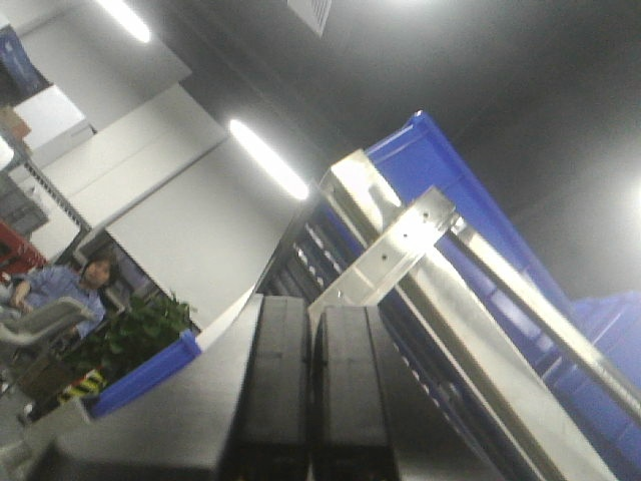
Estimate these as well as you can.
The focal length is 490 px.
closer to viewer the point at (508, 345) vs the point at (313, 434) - The point at (313, 434).
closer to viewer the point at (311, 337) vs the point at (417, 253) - The point at (311, 337).
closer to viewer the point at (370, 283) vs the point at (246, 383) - The point at (246, 383).
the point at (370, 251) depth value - 24.1 inches.
